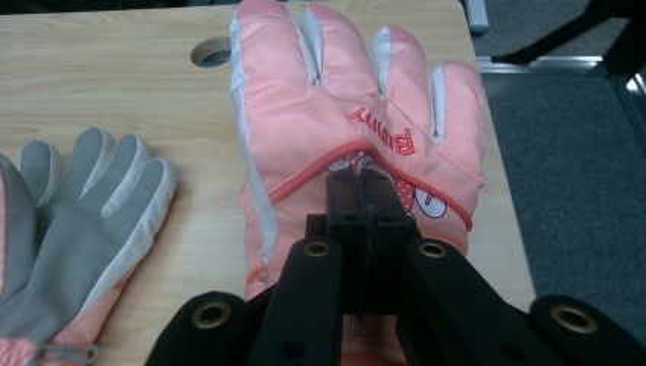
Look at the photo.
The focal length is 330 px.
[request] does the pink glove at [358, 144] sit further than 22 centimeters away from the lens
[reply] No.
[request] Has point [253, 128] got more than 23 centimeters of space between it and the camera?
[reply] No.
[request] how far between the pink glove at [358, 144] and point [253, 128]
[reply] Around 3.8 centimeters.
